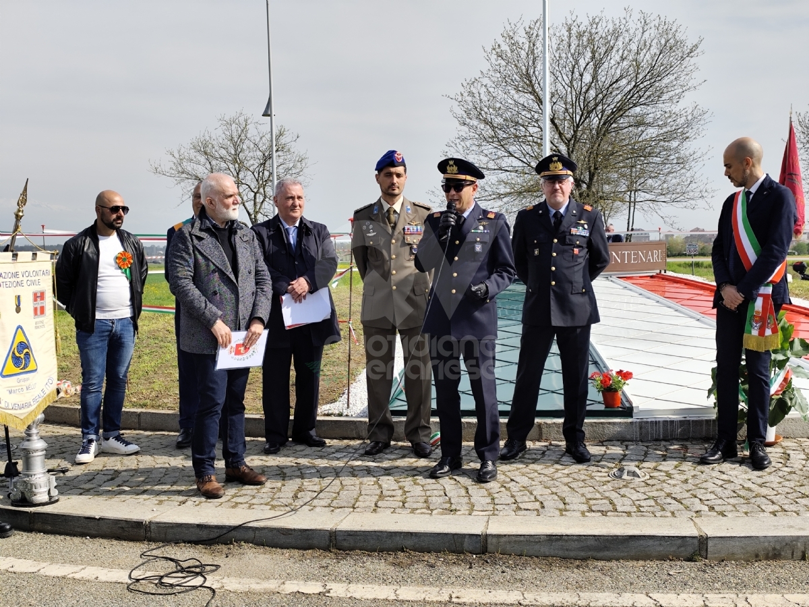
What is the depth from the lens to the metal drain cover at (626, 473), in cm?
497.7
